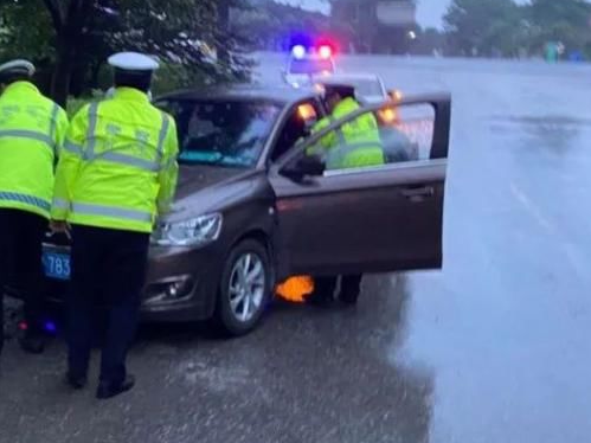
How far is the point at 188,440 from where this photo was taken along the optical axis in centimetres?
582

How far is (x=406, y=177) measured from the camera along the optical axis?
8.53 metres

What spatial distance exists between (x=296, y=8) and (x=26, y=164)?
21.3 meters

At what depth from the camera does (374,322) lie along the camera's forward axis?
27.6 feet

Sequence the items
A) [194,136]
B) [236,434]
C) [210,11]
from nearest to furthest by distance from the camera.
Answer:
[236,434], [194,136], [210,11]

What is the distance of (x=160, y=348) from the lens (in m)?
7.47

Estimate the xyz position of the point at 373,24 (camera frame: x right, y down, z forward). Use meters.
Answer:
(4.83, -12.25, 76.73)

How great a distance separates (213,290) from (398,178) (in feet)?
5.86

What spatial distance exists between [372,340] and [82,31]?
861 cm

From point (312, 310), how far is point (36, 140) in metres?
2.68

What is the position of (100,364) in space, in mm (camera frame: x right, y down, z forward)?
(-1120, 820, 6998)

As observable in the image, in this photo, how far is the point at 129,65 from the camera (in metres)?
6.39

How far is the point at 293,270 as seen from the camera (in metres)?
8.18

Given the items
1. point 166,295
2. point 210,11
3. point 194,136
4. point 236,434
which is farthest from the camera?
point 210,11

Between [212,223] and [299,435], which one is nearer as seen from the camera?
[299,435]

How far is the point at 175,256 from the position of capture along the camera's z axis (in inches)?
284

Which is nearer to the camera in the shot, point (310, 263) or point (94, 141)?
point (94, 141)

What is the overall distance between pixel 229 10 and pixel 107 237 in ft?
42.7

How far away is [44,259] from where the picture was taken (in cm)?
720

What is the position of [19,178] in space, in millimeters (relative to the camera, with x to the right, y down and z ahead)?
(-1522, -238, 6682)

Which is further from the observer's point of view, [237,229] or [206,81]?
[206,81]

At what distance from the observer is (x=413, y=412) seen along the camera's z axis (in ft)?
20.9

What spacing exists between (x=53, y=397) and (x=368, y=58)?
202 ft
